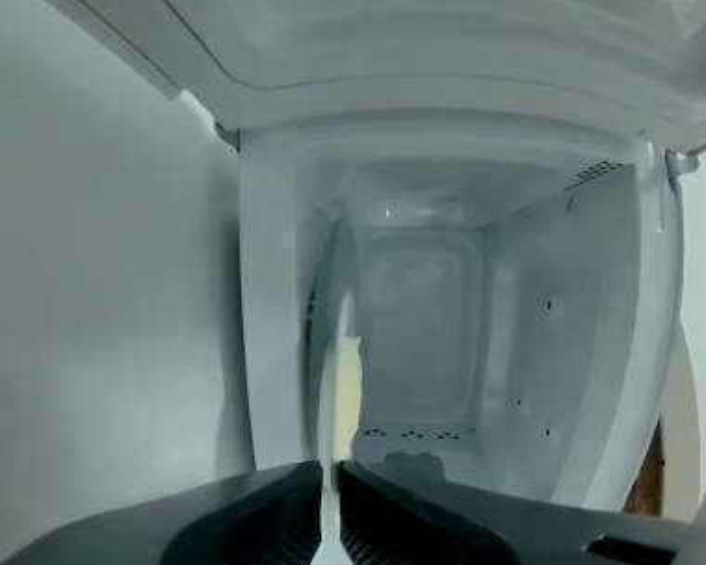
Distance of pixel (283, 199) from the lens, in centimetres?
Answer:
about 12.9 cm
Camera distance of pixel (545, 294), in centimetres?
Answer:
about 24.4 cm
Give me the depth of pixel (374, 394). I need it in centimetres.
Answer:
about 38.0 cm
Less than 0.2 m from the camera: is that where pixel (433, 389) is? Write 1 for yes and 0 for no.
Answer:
0
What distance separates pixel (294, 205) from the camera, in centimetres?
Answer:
about 12.9 cm
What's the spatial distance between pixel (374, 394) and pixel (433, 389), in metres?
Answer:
about 0.086 m
